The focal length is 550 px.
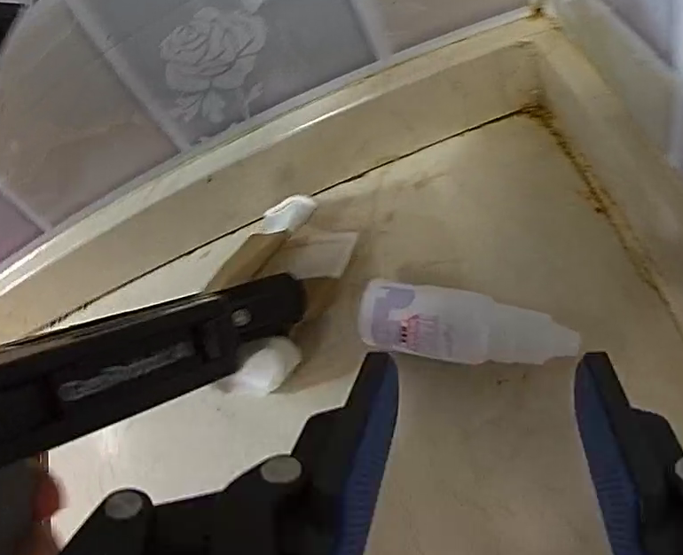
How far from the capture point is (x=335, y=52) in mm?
209

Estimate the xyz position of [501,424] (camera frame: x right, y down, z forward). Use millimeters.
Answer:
(51, 50, 172)

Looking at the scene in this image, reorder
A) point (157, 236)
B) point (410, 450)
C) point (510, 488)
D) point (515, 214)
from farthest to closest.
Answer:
point (157, 236) → point (515, 214) → point (410, 450) → point (510, 488)

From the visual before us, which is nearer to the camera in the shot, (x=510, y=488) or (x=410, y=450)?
(x=510, y=488)

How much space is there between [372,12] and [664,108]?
119 mm

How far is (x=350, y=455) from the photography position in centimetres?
8.6

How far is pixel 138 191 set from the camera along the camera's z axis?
24.9cm

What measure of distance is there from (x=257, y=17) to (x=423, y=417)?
0.524 feet

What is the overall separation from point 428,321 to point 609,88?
4.08 inches

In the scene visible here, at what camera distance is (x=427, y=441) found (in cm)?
18.0

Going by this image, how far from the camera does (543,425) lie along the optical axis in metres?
0.165

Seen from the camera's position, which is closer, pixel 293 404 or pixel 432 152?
pixel 293 404

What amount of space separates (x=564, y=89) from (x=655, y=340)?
101 millimetres

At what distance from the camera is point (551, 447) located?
161 millimetres

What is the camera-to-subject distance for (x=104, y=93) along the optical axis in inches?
8.13

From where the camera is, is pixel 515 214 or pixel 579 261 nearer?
pixel 579 261

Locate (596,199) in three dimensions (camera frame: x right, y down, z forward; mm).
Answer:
(98, -30, 193)

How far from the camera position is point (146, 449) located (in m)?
0.232

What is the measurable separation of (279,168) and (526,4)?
0.129 m

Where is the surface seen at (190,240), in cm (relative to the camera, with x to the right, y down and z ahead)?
(-7.8, -1.7, 27.0)

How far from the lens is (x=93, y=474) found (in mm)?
241

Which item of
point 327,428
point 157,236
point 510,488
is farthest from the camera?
point 157,236

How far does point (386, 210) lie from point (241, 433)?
11.3cm
